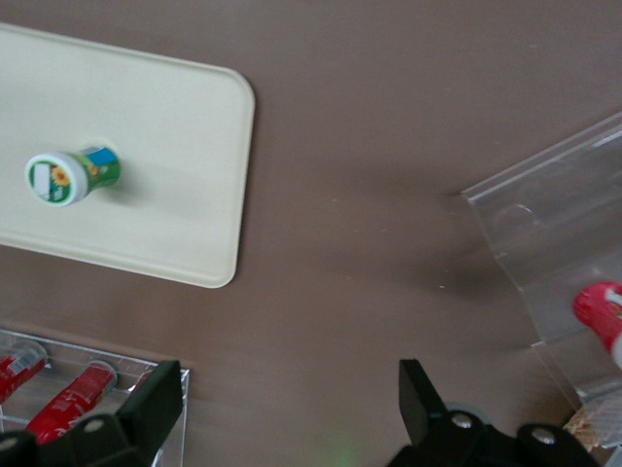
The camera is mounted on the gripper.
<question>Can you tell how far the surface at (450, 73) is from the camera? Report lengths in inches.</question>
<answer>15.0</answer>
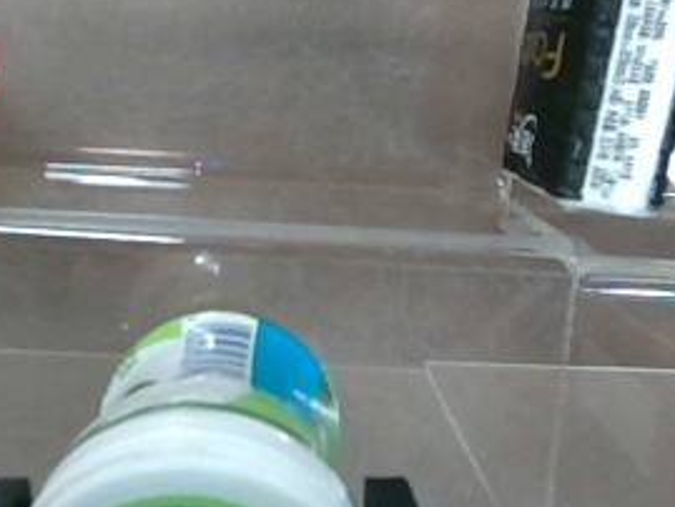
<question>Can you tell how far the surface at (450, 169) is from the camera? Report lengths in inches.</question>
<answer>11.0</answer>
